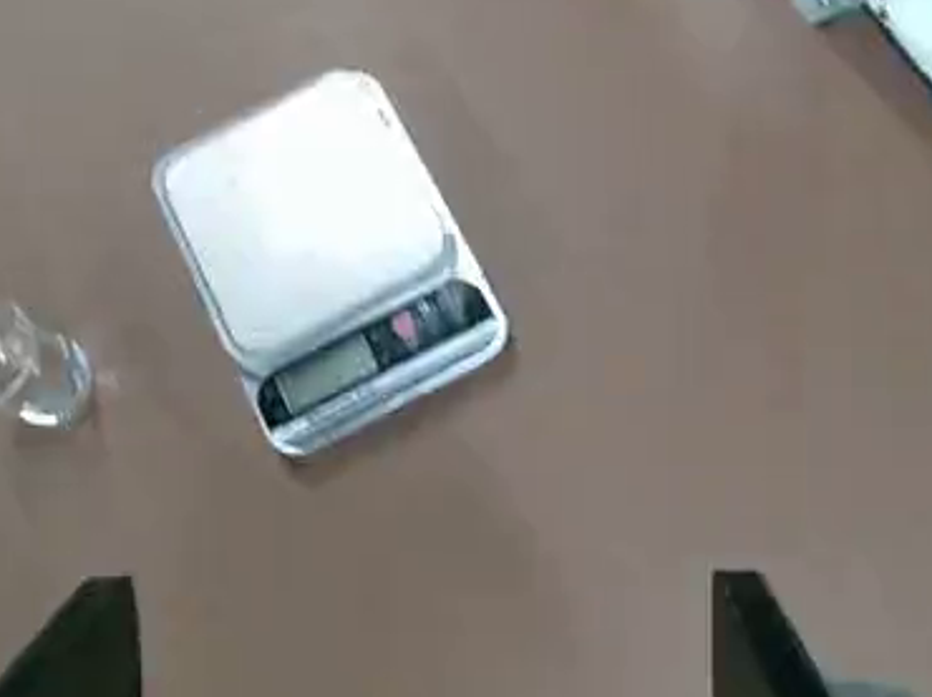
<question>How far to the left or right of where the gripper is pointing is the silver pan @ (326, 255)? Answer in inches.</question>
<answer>My estimate is 3.3 in to the left.</answer>
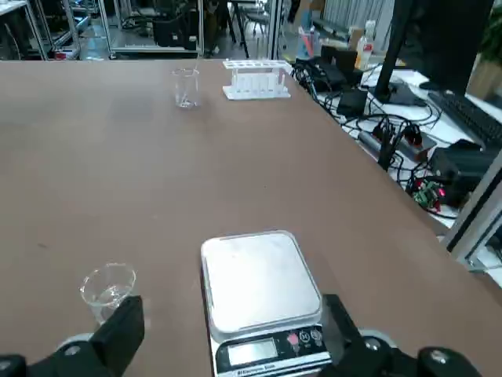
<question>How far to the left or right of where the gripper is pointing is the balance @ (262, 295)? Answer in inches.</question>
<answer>My estimate is 0.8 in to the right.</answer>
